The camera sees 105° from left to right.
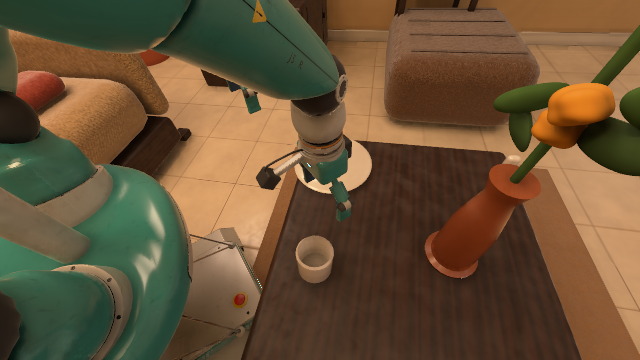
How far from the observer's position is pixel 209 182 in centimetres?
138.2

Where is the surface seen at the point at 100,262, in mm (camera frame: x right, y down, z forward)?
(-375, 141, 424)

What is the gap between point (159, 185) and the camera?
55.6 cm

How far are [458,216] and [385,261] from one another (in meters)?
0.195

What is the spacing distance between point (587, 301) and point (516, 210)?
66.3cm

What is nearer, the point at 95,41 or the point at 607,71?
the point at 95,41

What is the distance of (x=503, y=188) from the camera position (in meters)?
0.353

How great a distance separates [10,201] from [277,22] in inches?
17.95

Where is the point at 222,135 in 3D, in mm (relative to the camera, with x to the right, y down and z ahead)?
(-640, -292, 1630)

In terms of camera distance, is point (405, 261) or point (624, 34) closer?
point (405, 261)

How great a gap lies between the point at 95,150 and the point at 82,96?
0.798 ft

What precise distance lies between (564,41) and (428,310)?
2.818 metres

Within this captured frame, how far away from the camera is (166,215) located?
49.2 centimetres

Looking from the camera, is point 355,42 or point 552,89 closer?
point 552,89

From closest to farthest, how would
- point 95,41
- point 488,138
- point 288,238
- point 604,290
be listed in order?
point 95,41
point 288,238
point 604,290
point 488,138

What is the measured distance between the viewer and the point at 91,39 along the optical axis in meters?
0.095

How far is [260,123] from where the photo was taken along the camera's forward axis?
66.41 inches

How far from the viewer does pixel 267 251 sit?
1.099 m

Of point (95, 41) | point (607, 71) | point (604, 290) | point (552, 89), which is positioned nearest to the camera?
point (95, 41)

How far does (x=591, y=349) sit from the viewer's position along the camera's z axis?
2.689 feet

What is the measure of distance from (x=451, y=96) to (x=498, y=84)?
0.213 metres

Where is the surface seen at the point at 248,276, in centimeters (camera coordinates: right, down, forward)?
(-23.7, 32.0, 82.5)

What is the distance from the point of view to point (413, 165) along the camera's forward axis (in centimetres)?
74.4
